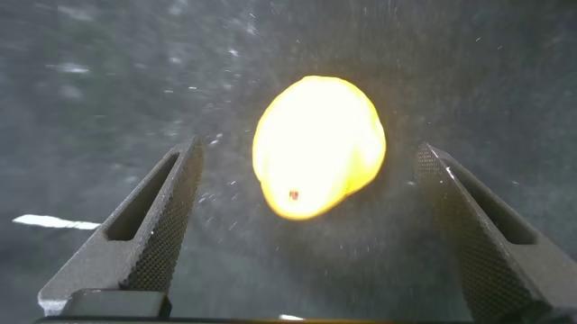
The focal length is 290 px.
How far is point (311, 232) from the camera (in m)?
0.20
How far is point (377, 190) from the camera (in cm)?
19.3
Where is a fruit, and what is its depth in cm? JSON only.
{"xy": [317, 148], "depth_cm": 12.5}
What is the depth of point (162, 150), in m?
0.20
